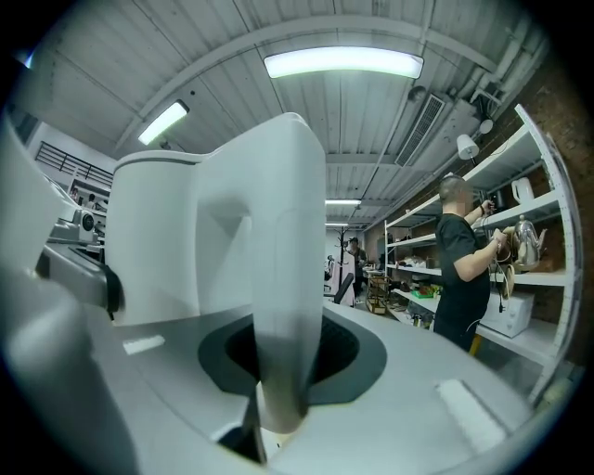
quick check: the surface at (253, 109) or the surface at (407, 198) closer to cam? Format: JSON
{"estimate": "surface at (253, 109)"}
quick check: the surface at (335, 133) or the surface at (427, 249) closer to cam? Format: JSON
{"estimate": "surface at (335, 133)"}
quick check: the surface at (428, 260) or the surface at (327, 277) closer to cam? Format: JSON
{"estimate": "surface at (428, 260)"}
